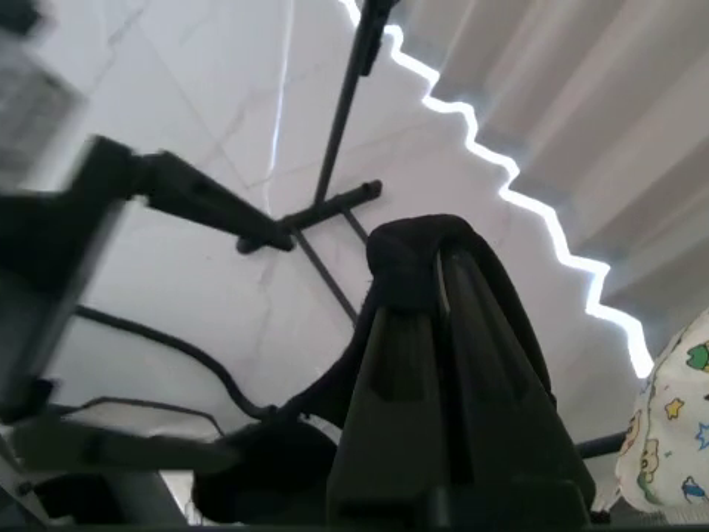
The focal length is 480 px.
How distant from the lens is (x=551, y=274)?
1.267 meters

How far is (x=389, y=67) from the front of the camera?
1472mm

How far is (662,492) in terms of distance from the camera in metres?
0.414

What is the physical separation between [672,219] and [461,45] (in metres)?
0.700

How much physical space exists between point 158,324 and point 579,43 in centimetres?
109.4

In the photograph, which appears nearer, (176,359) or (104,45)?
(176,359)

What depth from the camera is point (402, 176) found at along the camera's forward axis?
1312 millimetres

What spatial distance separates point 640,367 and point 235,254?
1.040 meters

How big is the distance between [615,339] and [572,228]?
0.311 metres

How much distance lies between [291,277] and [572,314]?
72.6cm

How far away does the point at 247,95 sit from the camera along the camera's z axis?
132.2cm

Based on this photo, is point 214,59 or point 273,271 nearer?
point 273,271

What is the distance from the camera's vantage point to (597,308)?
48.86 inches

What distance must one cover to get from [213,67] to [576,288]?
115.6 centimetres

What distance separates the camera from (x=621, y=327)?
4.023ft

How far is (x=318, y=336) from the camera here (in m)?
1.061

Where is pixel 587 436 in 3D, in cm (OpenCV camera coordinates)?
(54.0, 39.7, 108.1)

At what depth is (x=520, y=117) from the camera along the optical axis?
4.118 feet

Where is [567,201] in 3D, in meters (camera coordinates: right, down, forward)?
(0.566, -0.172, 1.243)

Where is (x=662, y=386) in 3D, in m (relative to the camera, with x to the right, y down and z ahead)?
(0.322, 0.126, 0.481)
